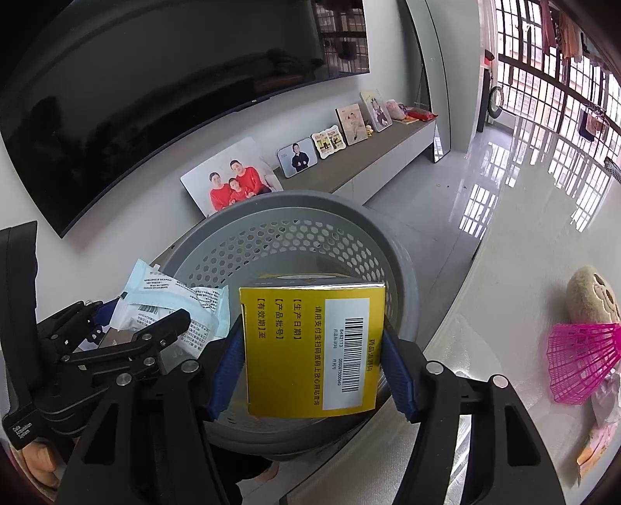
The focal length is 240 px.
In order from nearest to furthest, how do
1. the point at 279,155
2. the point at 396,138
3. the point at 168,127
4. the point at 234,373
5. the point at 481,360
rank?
the point at 234,373
the point at 481,360
the point at 168,127
the point at 279,155
the point at 396,138

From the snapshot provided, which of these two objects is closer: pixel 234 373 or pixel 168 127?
pixel 234 373

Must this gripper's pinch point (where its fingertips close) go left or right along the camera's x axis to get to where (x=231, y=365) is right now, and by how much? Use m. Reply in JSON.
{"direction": "left", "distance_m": 0.033}

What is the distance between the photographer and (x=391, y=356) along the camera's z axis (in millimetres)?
89

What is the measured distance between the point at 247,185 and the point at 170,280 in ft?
2.15

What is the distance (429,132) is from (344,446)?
173.0 cm

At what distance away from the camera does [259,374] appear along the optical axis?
0.10 metres

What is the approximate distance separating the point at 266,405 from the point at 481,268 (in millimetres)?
174

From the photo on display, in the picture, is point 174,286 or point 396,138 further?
point 396,138

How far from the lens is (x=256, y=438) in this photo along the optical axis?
0.12 m

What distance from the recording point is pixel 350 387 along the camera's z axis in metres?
0.10

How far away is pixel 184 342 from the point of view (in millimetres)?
168

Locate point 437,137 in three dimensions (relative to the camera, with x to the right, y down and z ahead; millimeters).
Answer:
(979, -991, 1474)

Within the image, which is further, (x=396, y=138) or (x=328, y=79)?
(x=396, y=138)

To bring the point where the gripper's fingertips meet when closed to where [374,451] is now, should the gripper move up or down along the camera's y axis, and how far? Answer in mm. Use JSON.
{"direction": "down", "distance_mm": 62}

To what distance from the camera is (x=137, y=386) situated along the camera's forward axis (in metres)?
0.06

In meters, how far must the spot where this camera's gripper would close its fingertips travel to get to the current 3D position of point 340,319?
0.04

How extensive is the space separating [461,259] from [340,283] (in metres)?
1.18

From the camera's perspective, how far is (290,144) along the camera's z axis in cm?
84.6

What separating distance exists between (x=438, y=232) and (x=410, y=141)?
0.53m

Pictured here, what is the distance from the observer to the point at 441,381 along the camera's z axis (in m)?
0.07

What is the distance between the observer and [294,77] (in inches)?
26.59

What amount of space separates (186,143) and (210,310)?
69.3 cm

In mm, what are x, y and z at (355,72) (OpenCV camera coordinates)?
(206, -909, 840)

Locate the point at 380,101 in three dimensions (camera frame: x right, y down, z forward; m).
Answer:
(0.393, -0.932, 1.090)

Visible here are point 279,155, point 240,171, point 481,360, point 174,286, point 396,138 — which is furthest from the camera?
point 396,138

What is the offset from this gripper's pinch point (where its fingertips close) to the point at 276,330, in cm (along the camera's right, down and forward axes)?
(-1.6, -0.9, -3.2)
